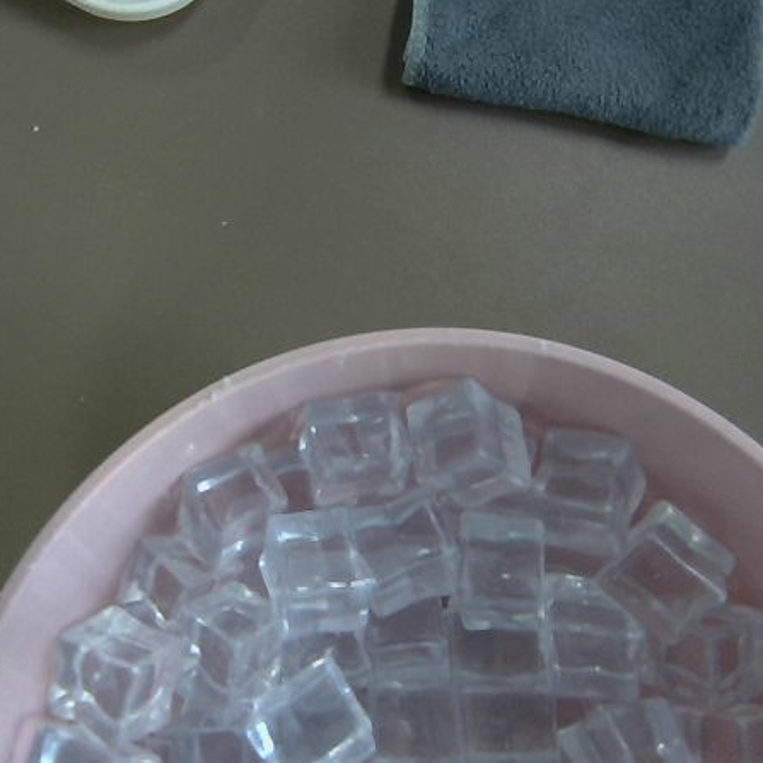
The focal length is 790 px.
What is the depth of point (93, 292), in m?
0.270
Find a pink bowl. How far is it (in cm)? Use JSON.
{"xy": [704, 465], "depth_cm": 17.6}
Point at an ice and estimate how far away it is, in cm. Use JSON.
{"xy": [669, 574], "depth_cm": 18.9}
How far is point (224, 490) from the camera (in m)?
0.197
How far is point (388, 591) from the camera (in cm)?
19.5
